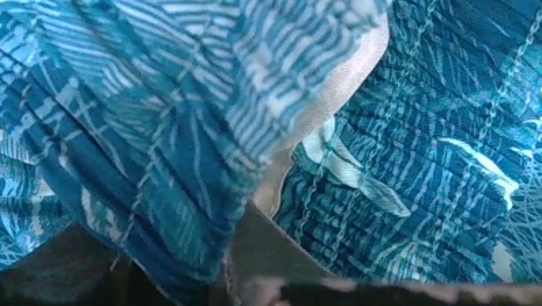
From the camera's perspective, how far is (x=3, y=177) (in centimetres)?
11.6

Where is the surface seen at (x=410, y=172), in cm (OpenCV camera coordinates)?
(3.1, 0.4, 13.7)

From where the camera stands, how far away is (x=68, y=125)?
90mm

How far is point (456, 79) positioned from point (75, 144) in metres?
0.081

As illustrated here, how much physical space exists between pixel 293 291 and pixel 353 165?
10.6cm

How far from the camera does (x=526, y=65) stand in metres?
0.125

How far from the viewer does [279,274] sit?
0.253ft

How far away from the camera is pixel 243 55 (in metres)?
0.084

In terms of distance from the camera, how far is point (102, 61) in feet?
0.291

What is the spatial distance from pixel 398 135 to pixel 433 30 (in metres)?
0.024

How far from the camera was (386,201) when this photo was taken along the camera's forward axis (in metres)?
0.140

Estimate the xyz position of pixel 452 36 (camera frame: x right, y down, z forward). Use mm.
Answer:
(37, -25, 125)

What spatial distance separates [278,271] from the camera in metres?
0.078

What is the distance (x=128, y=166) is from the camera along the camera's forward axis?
0.295 ft

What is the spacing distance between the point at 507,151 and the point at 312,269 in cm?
7.5

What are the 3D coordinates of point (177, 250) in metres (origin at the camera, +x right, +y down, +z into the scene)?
(-0.014, 0.014, 0.087)

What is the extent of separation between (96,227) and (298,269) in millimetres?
33
